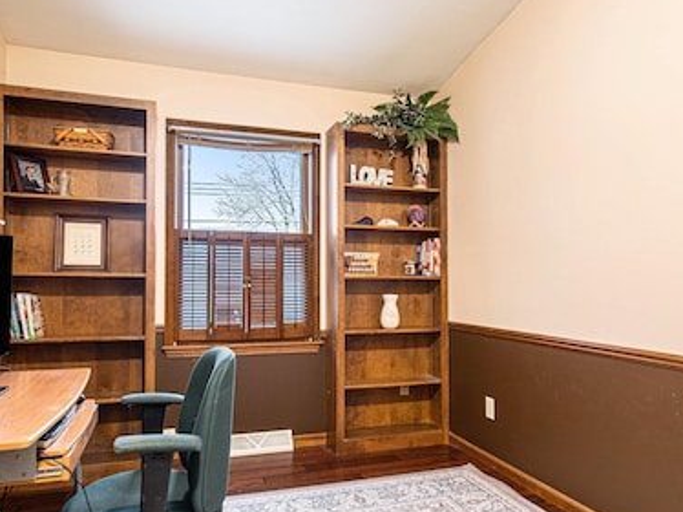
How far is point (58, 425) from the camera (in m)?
1.551
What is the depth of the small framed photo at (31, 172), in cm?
295.1
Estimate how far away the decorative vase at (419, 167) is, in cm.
369.9
